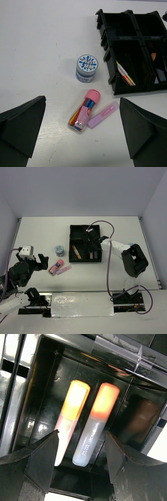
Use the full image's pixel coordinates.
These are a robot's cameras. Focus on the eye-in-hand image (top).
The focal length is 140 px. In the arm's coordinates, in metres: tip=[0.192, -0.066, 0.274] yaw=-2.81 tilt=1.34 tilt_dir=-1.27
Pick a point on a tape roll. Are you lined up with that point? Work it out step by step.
Tape roll: pixel (87, 69)
Spot straight below the gripper: (70, 131)
Offset right in the image ≈ 0.034 m
Offset up in the image ≈ 0.164 m
Image right, in the arm's axes = (cos(yaw), sin(yaw)) = (cos(-2.81), sin(-2.81)) = (-0.946, -0.326)
Image up, in the arm's axes = (-sin(yaw), cos(yaw)) = (0.326, -0.946)
Move = offset right * image right + offset up * image up = 0.034 * (-0.946, -0.326) + 0.164 * (0.326, -0.946) = (0.021, -0.166) m
New position = tip + move = (0.192, -0.066) + (0.021, -0.166) = (0.213, -0.232) m
Distance to move = sqrt(0.021^2 + (-0.166)^2) = 0.167 m
Lined up (within 0.02 m)? 0.167 >= 0.02, so no
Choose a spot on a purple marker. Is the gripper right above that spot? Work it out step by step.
Purple marker: pixel (103, 115)
Spot straight below the gripper: (70, 131)
Offset right in the image ≈ 0.093 m
Offset up in the image ≈ 0.045 m
Image right, in the arm's axes = (cos(yaw), sin(yaw)) = (cos(-2.81), sin(-2.81)) = (-0.946, -0.326)
Image up, in the arm's axes = (-sin(yaw), cos(yaw)) = (0.326, -0.946)
Move = offset right * image right + offset up * image up = 0.093 * (-0.946, -0.326) + 0.045 * (0.326, -0.946) = (-0.073, -0.073) m
New position = tip + move = (0.192, -0.066) + (-0.073, -0.073) = (0.119, -0.139) m
Distance to move = sqrt((-0.073)^2 + (-0.073)^2) = 0.103 m
Lined up (within 0.02 m)? 0.103 >= 0.02, so no
